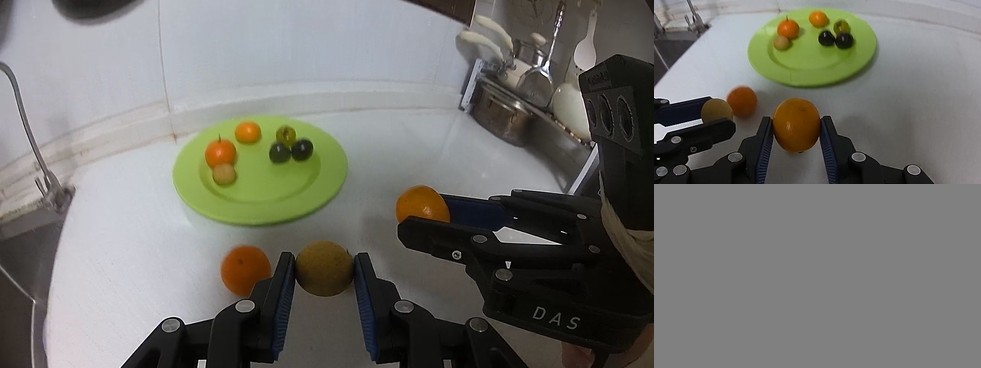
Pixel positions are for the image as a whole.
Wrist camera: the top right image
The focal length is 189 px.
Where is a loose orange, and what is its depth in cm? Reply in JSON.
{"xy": [742, 105], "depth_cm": 21.8}
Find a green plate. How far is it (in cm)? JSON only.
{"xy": [808, 65], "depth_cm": 28.6}
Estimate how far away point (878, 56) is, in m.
0.284
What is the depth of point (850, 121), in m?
0.211
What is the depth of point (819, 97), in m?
0.244
